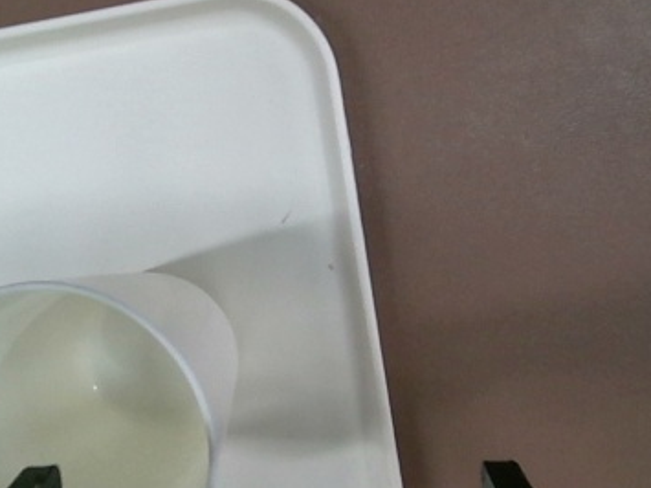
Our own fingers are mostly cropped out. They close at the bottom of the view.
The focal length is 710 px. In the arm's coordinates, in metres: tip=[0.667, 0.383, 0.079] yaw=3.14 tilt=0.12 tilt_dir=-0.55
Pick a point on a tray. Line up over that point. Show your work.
Tray: at (96, 140)
Spot straight below the gripper: (306, 379)
Error right in the image ≈ -0.070 m
Error up in the image ≈ 0.082 m
Image right, in the arm's axes = (cos(yaw), sin(yaw)) = (cos(3.14), sin(3.14)) = (-1.000, 0.002)
Image up, in the arm's axes = (-sin(yaw), cos(yaw)) = (-0.002, -1.000)
Move = error right × image right + error up × image up = -0.070 × (-1.000, 0.002) + 0.082 × (-0.002, -1.000) = (0.070, -0.082) m
Target = tip + move = (0.667, 0.383) + (0.070, -0.082) = (0.737, 0.301) m
Distance to move = √(0.070² + (-0.082)²) = 0.108 m
Already lined up (within 0.02 m)? 0.108 ≥ 0.02, so no
